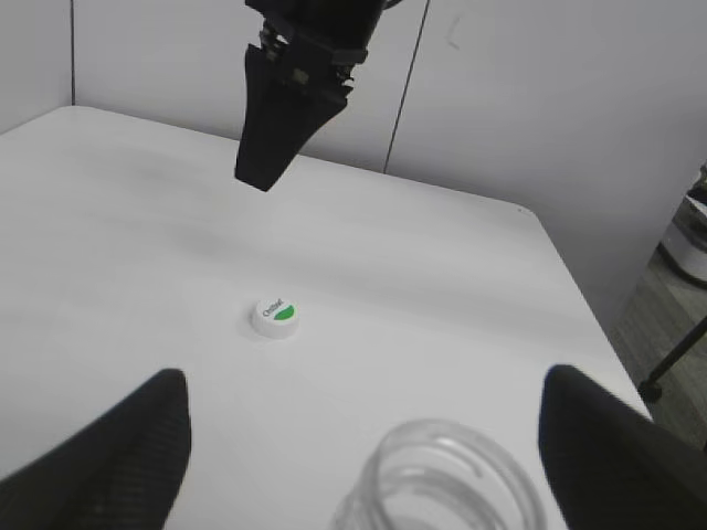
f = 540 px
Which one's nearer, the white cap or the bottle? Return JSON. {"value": "bottle"}
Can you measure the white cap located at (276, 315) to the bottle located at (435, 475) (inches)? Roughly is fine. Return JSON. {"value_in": 6}
